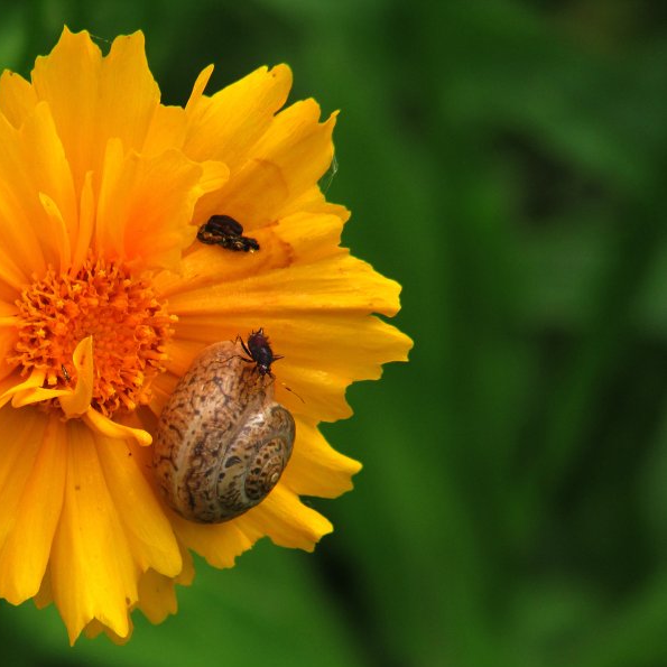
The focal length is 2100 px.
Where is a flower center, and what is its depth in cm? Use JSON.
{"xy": [101, 320], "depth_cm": 16.9}
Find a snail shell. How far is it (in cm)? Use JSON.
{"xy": [222, 438], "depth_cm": 15.8}
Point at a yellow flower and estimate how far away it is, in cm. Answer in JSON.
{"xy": [77, 332], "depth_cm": 16.8}
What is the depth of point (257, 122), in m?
0.166
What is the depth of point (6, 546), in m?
0.166
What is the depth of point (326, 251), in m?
0.167
